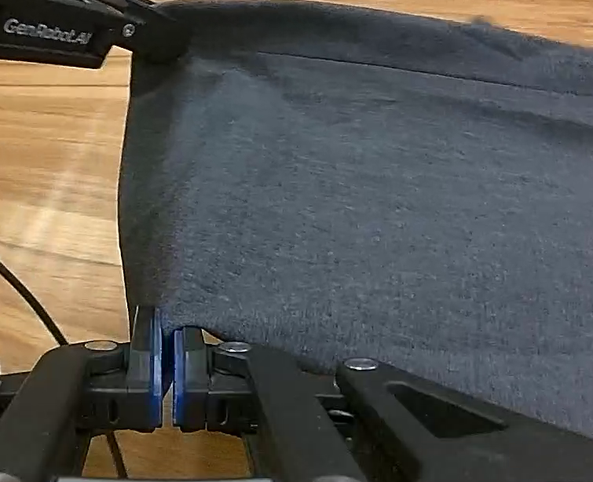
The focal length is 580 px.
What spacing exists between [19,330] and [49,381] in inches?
11.57

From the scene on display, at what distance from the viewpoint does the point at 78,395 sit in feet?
0.27

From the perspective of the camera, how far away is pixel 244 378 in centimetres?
10.2

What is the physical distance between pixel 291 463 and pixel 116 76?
1.479ft

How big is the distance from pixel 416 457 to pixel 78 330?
0.30 m

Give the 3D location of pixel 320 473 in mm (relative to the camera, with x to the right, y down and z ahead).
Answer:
(4, 27, 65)

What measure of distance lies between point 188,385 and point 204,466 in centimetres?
19.1

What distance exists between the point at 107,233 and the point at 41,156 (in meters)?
0.11

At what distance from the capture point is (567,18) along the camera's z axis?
0.40m

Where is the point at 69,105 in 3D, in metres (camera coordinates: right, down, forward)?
(-0.187, -0.112, 0.451)

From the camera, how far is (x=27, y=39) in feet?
0.48

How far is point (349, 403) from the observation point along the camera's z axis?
0.300ft

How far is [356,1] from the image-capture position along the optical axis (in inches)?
17.91

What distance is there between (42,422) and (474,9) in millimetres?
446

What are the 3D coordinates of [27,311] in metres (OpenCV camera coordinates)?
(-0.172, 0.048, 0.348)

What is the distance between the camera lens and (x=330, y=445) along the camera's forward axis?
0.07 meters

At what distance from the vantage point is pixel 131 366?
102mm

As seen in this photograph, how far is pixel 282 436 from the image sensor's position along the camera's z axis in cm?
7.4
